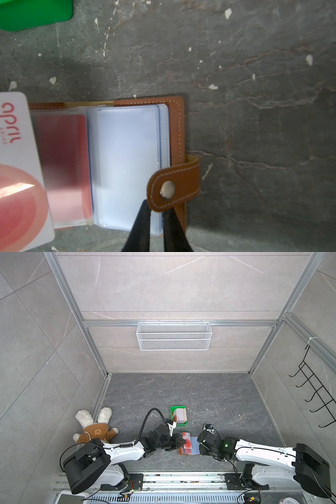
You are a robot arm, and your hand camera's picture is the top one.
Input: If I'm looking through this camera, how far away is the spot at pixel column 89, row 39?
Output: Somewhere near 11.8 cm.
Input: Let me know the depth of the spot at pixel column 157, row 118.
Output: 10.4 cm.
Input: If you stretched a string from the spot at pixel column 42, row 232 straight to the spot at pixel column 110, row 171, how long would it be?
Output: My estimate is 5.2 cm.
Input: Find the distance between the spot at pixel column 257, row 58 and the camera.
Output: Its depth is about 10.1 cm.
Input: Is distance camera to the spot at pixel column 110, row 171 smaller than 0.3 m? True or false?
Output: True.
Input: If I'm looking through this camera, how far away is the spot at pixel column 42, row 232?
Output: Depth: 8.1 cm.
